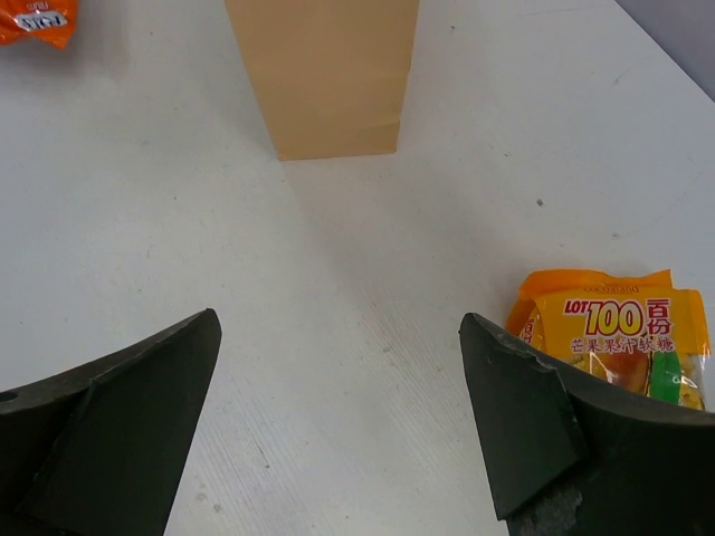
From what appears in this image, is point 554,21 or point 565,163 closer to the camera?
point 565,163

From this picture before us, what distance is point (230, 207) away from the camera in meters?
0.399

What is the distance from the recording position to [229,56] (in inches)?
17.35

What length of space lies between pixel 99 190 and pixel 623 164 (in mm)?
495

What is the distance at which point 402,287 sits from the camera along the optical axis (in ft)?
1.252

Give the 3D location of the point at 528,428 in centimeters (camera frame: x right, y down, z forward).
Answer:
(3.6, 3.3, 9.2)

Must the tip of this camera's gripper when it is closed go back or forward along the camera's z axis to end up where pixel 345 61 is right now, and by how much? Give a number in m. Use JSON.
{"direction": "forward", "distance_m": 0.146}

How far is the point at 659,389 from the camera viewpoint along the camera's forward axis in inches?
11.77

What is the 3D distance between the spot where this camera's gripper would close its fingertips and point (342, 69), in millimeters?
220

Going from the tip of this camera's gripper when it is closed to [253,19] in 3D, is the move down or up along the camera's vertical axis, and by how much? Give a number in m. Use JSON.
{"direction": "up", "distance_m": 0.167}

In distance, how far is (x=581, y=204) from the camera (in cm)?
40.4

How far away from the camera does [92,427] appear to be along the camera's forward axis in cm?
7.9

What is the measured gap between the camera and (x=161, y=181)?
0.405m

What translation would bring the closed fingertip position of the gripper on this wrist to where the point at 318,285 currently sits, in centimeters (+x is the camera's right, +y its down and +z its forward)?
(-2.8, -0.7, 23.2)

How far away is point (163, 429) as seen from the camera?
0.108 meters

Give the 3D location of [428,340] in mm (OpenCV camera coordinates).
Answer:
(60, 55, 370)

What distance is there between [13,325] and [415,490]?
363mm

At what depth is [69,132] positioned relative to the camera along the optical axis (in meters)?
0.417

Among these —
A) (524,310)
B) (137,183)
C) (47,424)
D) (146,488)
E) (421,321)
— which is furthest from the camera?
(137,183)

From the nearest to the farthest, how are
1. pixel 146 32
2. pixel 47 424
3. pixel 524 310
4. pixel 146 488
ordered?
1. pixel 47 424
2. pixel 146 488
3. pixel 524 310
4. pixel 146 32

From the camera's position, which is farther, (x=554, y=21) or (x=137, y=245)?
(x=554, y=21)

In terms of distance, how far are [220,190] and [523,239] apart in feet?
0.919

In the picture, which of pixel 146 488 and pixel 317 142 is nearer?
pixel 146 488

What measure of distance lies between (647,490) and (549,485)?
0.090 ft

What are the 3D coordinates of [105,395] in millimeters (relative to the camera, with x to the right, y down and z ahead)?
(-49, 23, 83)

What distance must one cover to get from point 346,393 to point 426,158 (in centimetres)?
22.7

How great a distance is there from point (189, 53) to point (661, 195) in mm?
484
